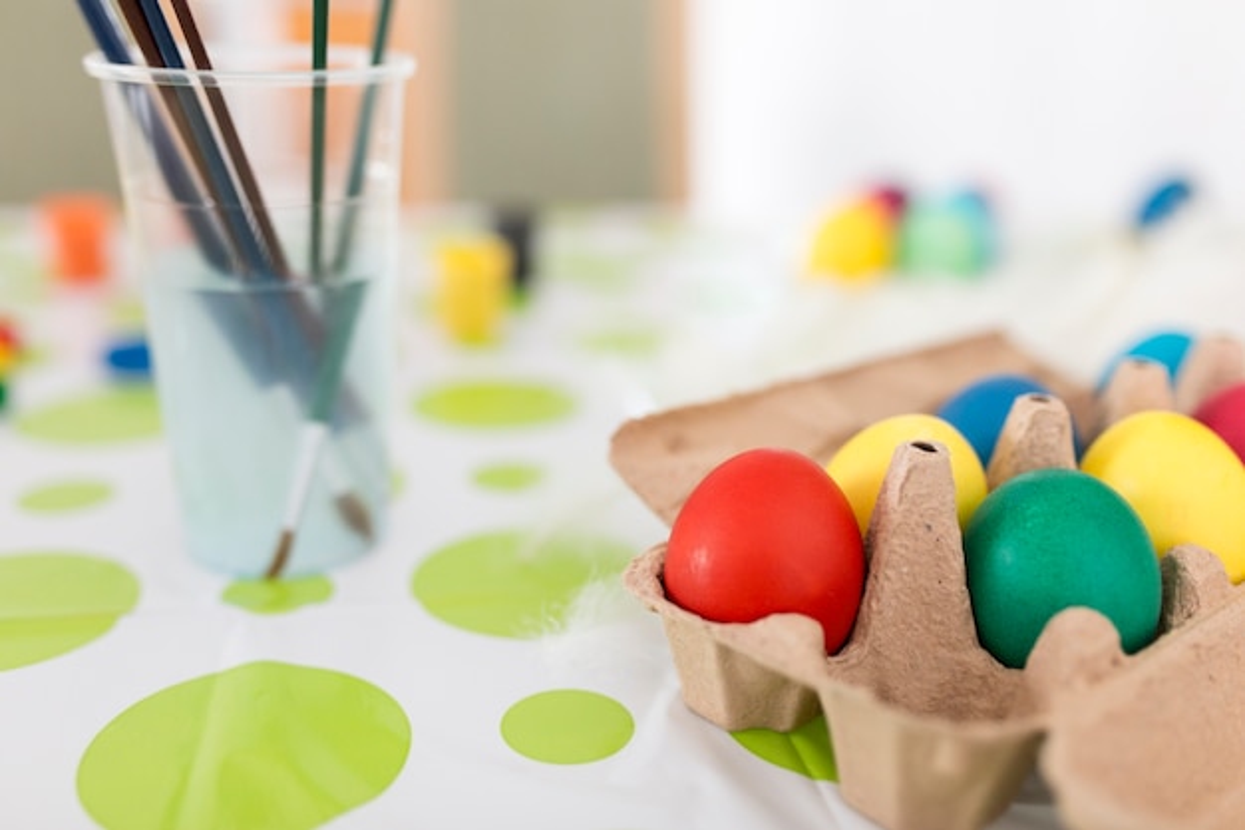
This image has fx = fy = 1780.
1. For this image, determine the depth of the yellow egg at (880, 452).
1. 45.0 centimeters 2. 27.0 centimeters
1
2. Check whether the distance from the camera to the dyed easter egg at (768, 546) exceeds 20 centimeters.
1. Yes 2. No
1
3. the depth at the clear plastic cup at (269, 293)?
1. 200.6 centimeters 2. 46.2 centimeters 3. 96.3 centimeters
2
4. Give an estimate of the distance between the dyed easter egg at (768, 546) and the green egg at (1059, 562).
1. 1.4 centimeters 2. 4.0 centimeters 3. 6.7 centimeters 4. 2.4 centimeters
3
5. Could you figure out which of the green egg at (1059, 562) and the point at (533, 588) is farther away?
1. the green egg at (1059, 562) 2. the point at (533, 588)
2
